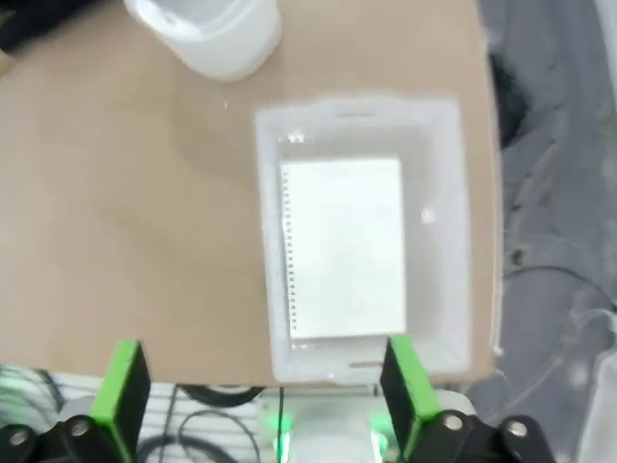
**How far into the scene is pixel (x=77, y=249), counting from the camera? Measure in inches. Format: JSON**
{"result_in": 20.0}

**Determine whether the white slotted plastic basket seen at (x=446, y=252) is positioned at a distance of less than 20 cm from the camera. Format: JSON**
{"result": false}

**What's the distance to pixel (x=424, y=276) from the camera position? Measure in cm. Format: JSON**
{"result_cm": 49.3}

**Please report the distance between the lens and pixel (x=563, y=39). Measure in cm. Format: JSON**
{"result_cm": 132.1}

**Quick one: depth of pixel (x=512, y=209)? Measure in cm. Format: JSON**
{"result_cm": 134.0}

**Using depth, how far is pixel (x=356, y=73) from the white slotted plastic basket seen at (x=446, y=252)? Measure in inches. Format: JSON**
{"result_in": 9.5}

